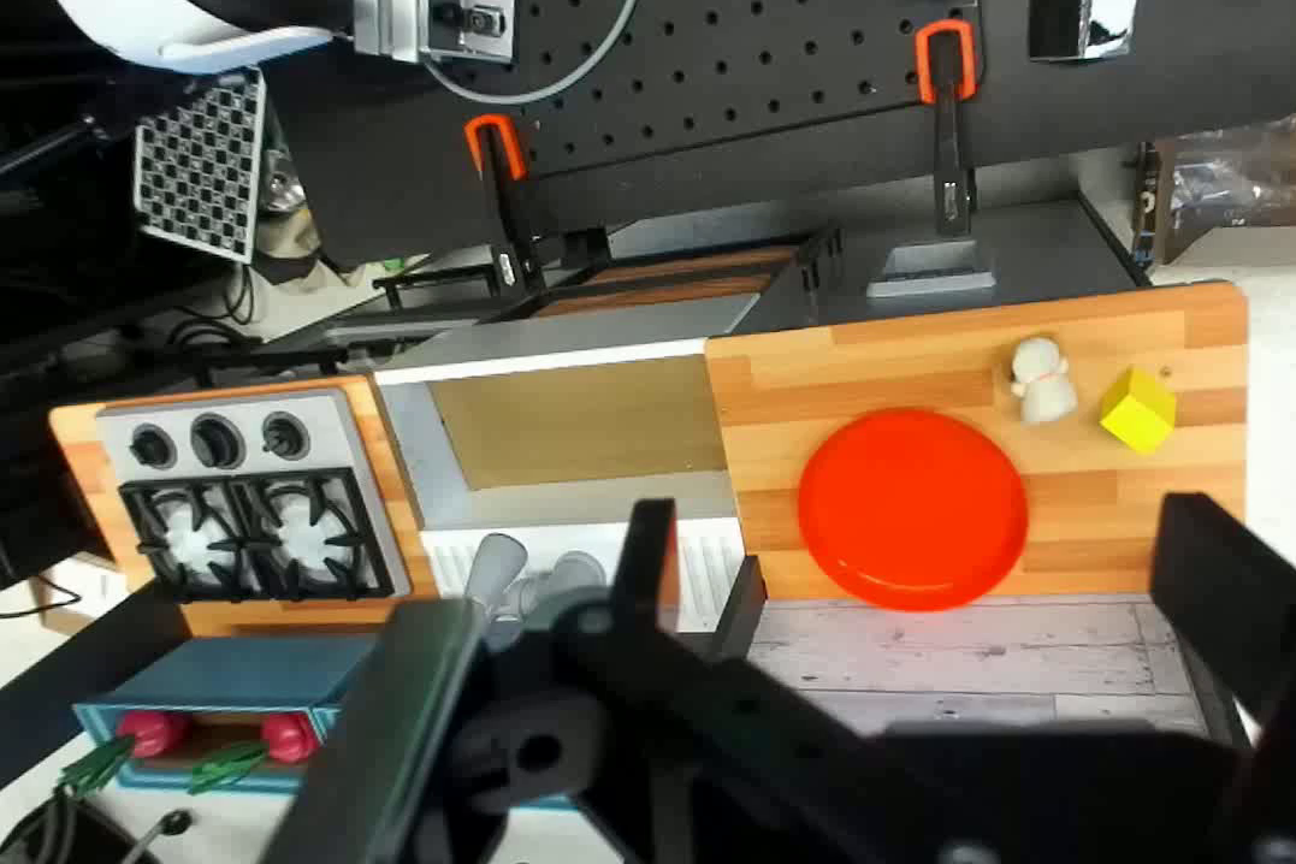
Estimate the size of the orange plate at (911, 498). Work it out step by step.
True size ~ 18.6 cm
Edges: (799, 510), (1027, 510)
Apparent size = 1027 - 799 = 228 px
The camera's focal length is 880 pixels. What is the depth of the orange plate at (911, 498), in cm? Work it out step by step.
Depth = focal length * true size / apparent size = 880 * 18.6 / 228 = 71.8 cm
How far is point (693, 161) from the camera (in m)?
0.529
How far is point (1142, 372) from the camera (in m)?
0.642
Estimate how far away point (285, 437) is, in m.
0.883
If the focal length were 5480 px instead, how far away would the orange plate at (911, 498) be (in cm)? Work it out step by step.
Depth = focal length * true size / apparent size = 5480 * 18.6 / 228 = 447.1 cm
